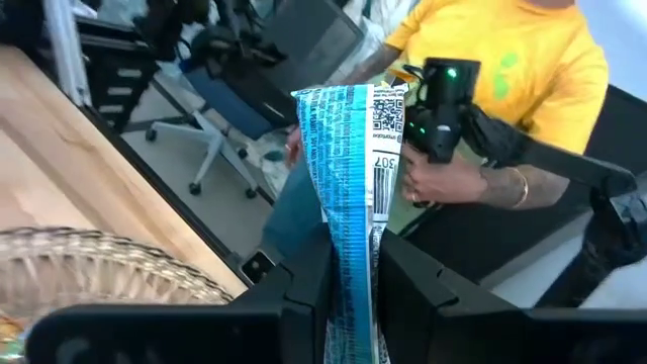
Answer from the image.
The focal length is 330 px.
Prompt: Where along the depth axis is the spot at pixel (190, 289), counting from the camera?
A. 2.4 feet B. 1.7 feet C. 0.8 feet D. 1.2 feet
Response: D

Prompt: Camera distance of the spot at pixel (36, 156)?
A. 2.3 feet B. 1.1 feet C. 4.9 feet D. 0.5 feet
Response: B

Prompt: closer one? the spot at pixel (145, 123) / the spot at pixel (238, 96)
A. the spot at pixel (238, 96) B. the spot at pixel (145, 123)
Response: A

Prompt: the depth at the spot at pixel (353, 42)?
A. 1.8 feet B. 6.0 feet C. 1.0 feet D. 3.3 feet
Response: B

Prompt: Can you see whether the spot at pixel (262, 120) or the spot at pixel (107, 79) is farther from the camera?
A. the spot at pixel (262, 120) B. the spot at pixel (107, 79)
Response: A

